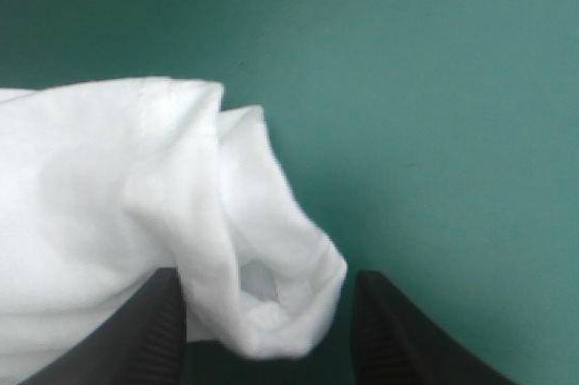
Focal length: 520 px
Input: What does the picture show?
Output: A piece of white fabric lies bunched on a plain dark green surface, with the dark fingers of a gripper at the bottom edge.
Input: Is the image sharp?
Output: No, it is rather soft and blurry.
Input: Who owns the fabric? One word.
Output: Unknown
